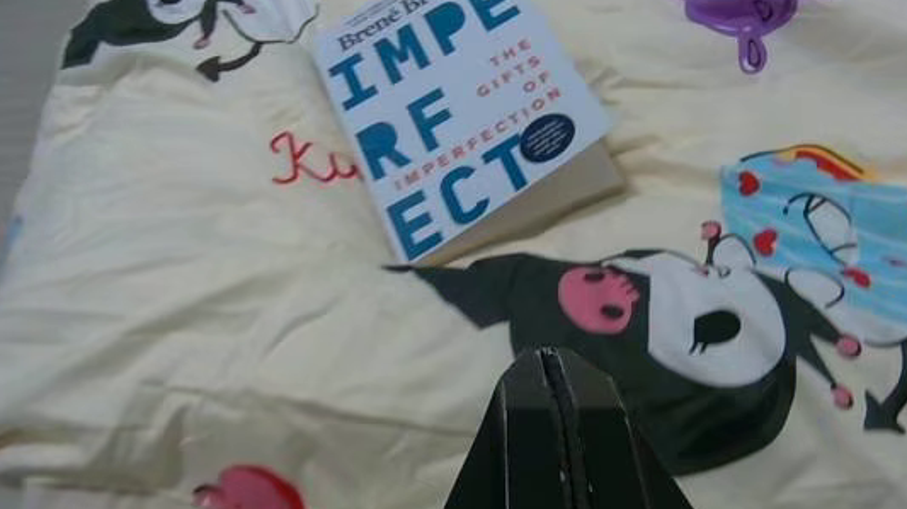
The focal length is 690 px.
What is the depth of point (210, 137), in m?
0.418
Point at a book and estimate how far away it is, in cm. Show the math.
Position in the image: (463, 91)
Endpoints: (356, 152), (563, 54)
Size in pixels = √((563 − 356)² + (152 − 54)²) = 229 px
True size ≈ 13.9 cm
Depth = focal length × true size ÷ size in pixels = 690 × 13.9 ÷ 229 = 41.9 cm
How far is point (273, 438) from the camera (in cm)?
33.6
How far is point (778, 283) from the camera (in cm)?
33.2
